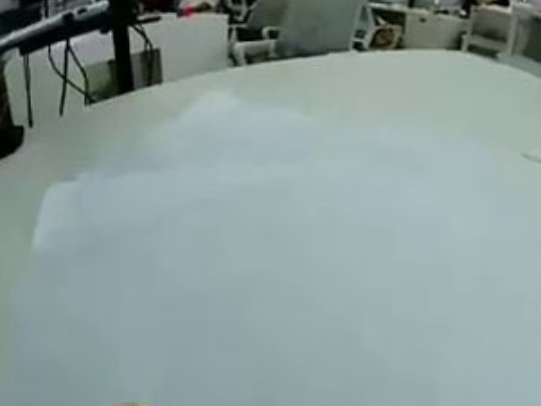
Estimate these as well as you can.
From the viewpoint of this photo, the point at [65, 358] is 149mm away.
Given the point at [227, 112] and the point at [317, 214], the farther one from the lens is the point at [227, 112].
Measured from the camera, the point at [453, 388] is 122mm away.
The point at [518, 167] has a depth from the camera of 283mm.
The Euclidean distance from the point at [227, 112] to the point at [518, 167] measures 298mm.
The distance from the camera to the point at [218, 144] is 329mm.
The z-distance from the camera to the point at [243, 272] is 191mm.
